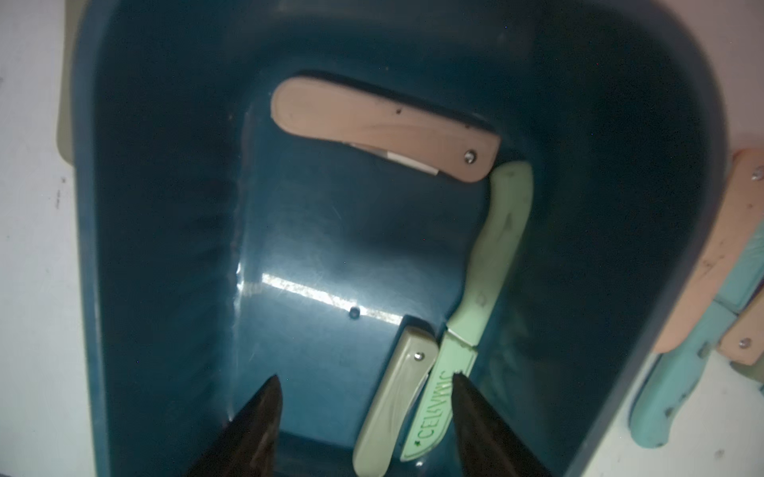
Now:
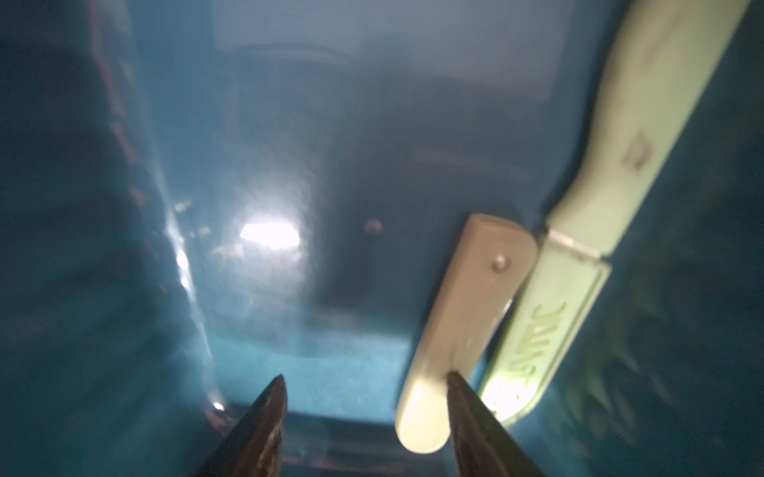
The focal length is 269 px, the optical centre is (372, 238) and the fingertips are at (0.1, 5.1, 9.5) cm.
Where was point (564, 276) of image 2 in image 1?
[455, 354]
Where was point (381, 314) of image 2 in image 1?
[352, 366]
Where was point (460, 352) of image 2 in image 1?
[397, 407]
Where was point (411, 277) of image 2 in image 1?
[373, 345]
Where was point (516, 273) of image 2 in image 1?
[428, 361]
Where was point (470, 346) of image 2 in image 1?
[402, 404]
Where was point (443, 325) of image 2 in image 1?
[388, 388]
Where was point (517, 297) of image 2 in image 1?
[430, 372]
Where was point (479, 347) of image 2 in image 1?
[407, 404]
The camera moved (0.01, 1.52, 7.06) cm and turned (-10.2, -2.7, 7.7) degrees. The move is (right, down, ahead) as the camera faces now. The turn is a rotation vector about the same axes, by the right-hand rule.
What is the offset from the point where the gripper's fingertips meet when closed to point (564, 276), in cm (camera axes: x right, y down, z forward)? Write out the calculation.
Match in image 1: (455, 354)
Lens distortion: small
Corrected for the turn = (455, 354) rotated by (10.2, 2.7, -7.7) degrees = (475, 290)
Disparity in x = 475 − 564 = -89 px
Pixels from centre = 475 − 372 = 103 px
Depth = (focal length × move right − pixels from centre × move ahead) ÷ disparity = (269 × 0.01 − 103 × 7.06) ÷ (-89) = (2.69 − 727.18) ÷ (-89) = -724.49 ÷ (-89) = 8.1 cm
Right of the camera = (x − centre x) × depth ÷ focal length = (564 − 372) × 8.1 ÷ 269 = 5.8 cm
Down from the camera = (y − centre y) × depth ÷ focal length = (276 − 238) × 8.1 ÷ 269 = 1.1 cm
From the fingertips = (right, down, depth) − fingertips = (5.8, 1.1, 8.1) − (0.1, 5.1, 9.5) = (5.7, -4.0, -1.4) cm
Between the fingers? no
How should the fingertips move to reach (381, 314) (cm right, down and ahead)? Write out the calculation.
Match in image 1: (352, 366)
Lens distortion: small
Corrected for the turn = (352, 366) rotated by (10.2, 2.7, -7.7) degrees = (379, 312)
Disparity in x = 379 − 381 = -2 px, too small to triangulate
Estimated depth ≈ 10.0 cm
Right of the camera ≈ 0.3 cm
Down from the camera ≈ 2.6 cm
From the fingertips = (right, down, depth) − fingertips = (0.3, 2.6, 10.0) − (0.1, 5.1, 9.5) = (0.2, -2.5, 0.5) cm
Between the fingers? no
